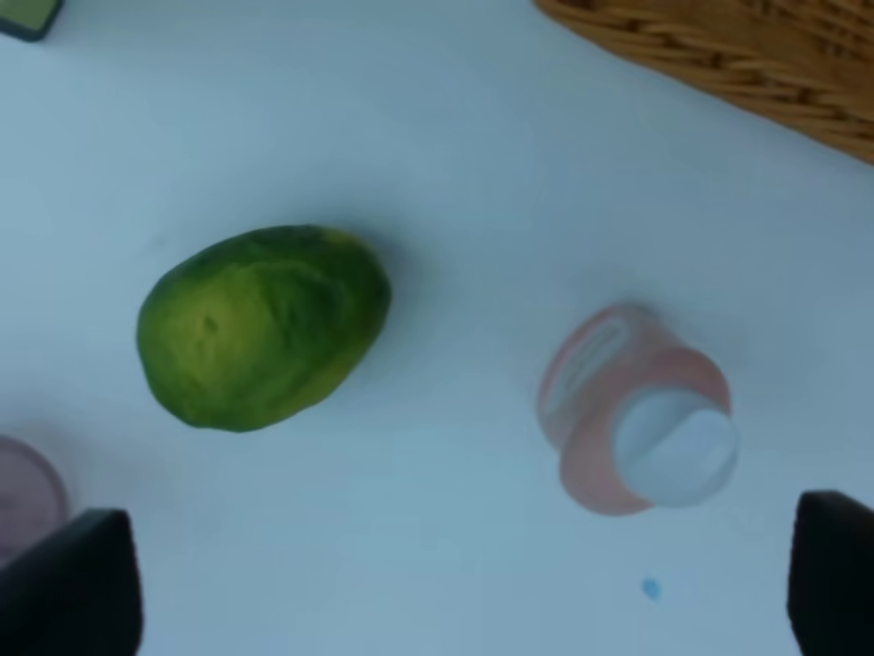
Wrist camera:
Not the length, the width: how wide is the green fruit? Reply in plain English.
It's about 8.1cm across.
From the camera, how far is the green fruit? Reply in plain English.
Estimated at 24.7cm.
